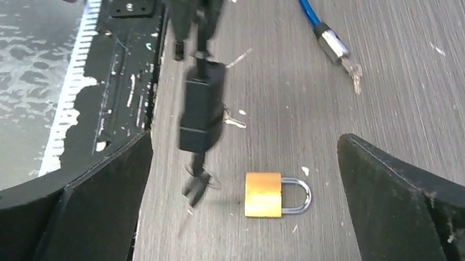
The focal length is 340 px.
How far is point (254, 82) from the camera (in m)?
0.442
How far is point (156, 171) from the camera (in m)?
0.401
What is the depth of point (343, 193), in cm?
36.9
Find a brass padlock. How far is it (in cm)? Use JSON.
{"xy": [263, 185], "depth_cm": 36.4}
